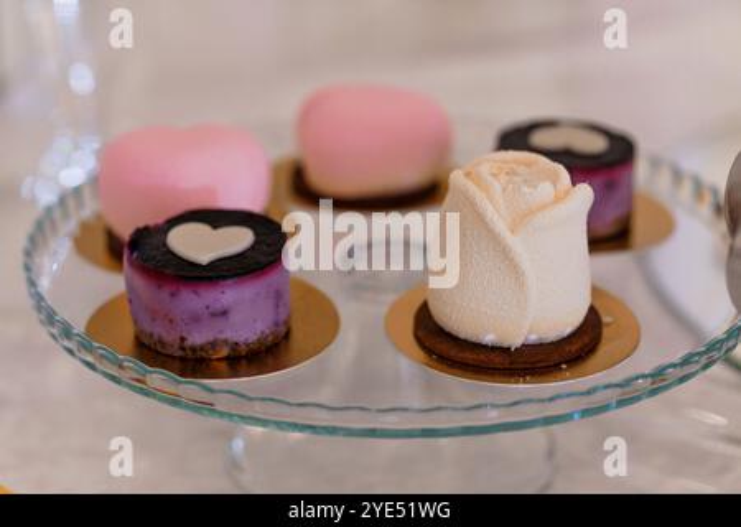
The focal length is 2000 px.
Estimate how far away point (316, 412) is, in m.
0.673
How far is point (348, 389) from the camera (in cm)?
71.5
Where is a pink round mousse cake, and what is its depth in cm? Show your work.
Position in the image: (178, 175)
Opposite edges: (99, 191), (267, 158)
Size in pixels = sqrt((267 - 99)^2 + (191 - 158)^2) = 171 px
Actual size ≈ 6.8 cm
Distance from the camera = focal length * actual size / size in pixels = 2000 * 6.8 / 171 = 79.5 cm
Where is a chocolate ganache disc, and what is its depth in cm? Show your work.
Position in the image: (218, 269)
Opposite edges: (127, 249), (285, 239)
Size in pixels = sqrt((285 - 127)^2 + (249 - 239)^2) = 158 px
Actual size ≈ 5.8 cm
Distance from the camera = focal length * actual size / size in pixels = 2000 * 5.8 / 158 = 73.4 cm
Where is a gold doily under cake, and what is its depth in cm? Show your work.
Position in the image: (570, 371)
Opposite edges: (389, 338), (636, 345)
Size in pixels = sqrt((636 - 389)^2 + (345 - 338)^2) = 247 px
Actual size ≈ 9.2 cm
Distance from the camera = focal length * actual size / size in pixels = 2000 * 9.2 / 247 = 74.5 cm
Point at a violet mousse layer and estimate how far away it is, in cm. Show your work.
Position in the image: (208, 284)
Opposite edges: (125, 282), (288, 285)
Size in pixels = sqrt((288 - 125)^2 + (285 - 282)^2) = 163 px
Actual size ≈ 5.9 cm
Distance from the camera = focal length * actual size / size in pixels = 2000 * 5.9 / 163 = 72.4 cm
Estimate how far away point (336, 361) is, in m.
0.732
